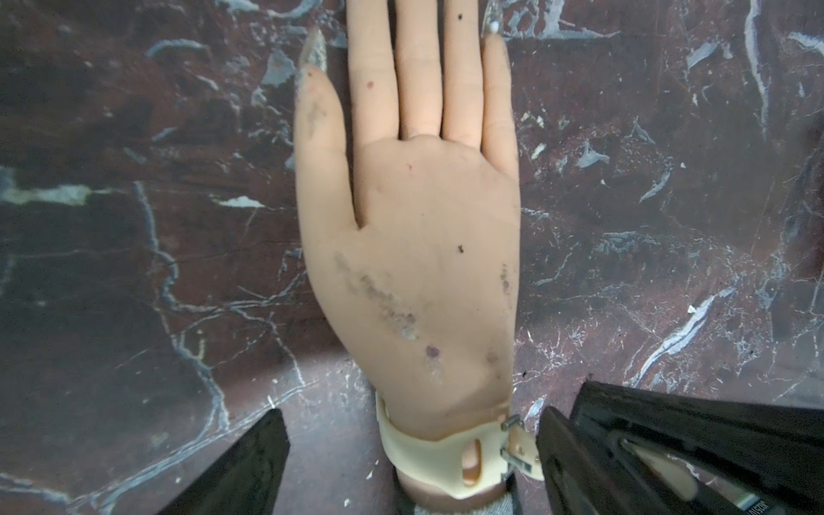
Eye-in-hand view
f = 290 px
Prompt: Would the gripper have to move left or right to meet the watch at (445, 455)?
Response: right

